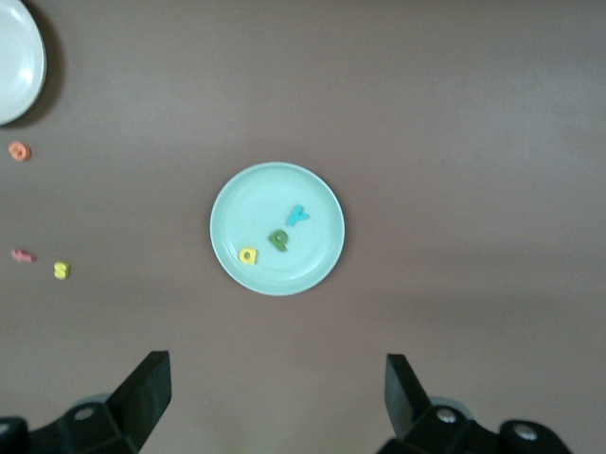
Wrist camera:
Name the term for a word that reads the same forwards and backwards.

A palindrome

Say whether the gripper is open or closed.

The gripper is open, with its two black fingers spread wide apart.

how far is it the point at (115, 295) to the green plate seen at (237, 203)
(in m) Roughly is fine. Digits only.

0.26

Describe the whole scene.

A plain grayish-brown surface is seen from above, with a round plate in the middle holding a few small colorful letter-shaped pieces. More small pieces lie loose on the left, below a white dish that is partly cut off at the upper left corner. Two black gripper fingers reach in from the bottom edge.

From the camera, how far is the point at (101, 348), in m? Roughly is fine. Digits only.

0.62

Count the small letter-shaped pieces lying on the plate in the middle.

There are three letter-shaped pieces on the middle plate.

At what distance from the camera does the green plate seen at (237, 203) appear, in m? Roughly is fine. Digits only.

0.55

